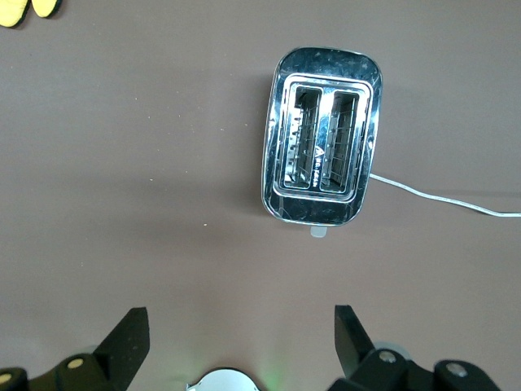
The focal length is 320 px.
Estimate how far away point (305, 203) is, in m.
0.456
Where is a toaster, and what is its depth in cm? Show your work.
Pixel: (322, 160)
Opposite edges: (309, 224), (331, 49)
Apparent size = √((331 - 309)² + (224 - 49)²) = 176 px
Physical size ≈ 24.4 cm
Depth = focal length · physical size / apparent size = 320 · 24.4 / 176 = 44.4 cm
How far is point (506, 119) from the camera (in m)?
0.603
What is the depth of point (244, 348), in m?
0.703
